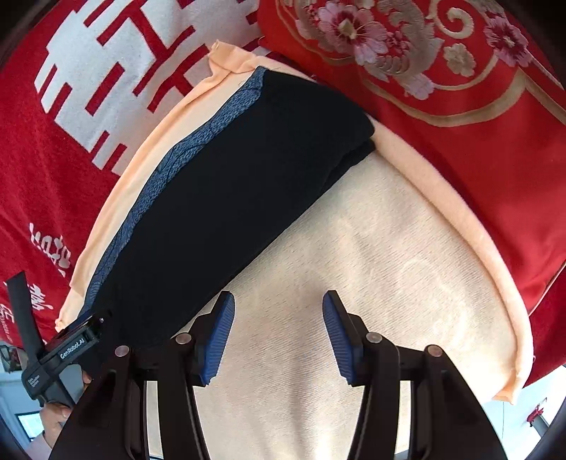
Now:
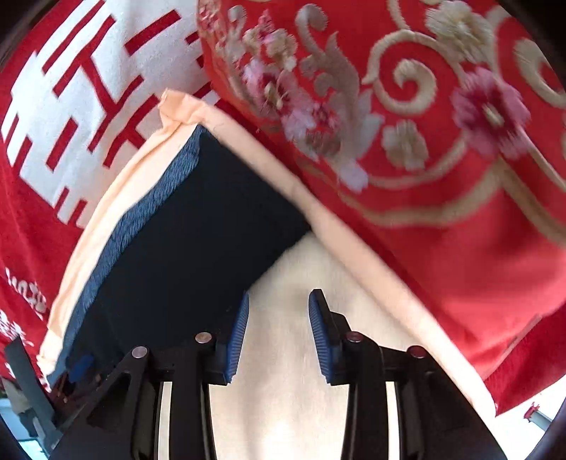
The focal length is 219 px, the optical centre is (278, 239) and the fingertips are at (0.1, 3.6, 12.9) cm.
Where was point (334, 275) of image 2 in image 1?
[395, 194]
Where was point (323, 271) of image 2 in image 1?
[384, 191]
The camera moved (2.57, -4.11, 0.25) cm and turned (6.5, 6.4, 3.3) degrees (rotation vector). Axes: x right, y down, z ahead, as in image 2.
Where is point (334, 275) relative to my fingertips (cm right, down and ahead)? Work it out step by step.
In image 1: (395, 194)
Lens distortion: too large to triangulate
Depth ≈ 13.0 cm
Right of the camera = (x − centre x) × depth / focal length = (334 − 278) × 13.0 / 219 = 3.3 cm
Down from the camera = (y − centre y) × depth / focal length = (275 − 239) × 13.0 / 219 = 2.1 cm
Offset = (right, down, depth) − fingertips = (3.3, 2.1, 13.0) − (0.1, 3.6, 12.9) = (3.2, -1.5, 0.1) cm
Between the fingers? maybe
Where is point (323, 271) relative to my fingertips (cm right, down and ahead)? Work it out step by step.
In image 1: (384, 191)
Lens distortion: too large to triangulate
Depth ≈ 13.3 cm
Right of the camera = (x − centre x) × depth / focal length = (323 − 278) × 13.3 / 219 = 2.7 cm
Down from the camera = (y − centre y) × depth / focal length = (271 − 239) × 13.3 / 219 = 1.9 cm
Offset = (right, down, depth) − fingertips = (2.7, 1.9, 13.3) − (0.1, 3.6, 12.9) = (2.6, -1.7, 0.4) cm
Between the fingers? maybe
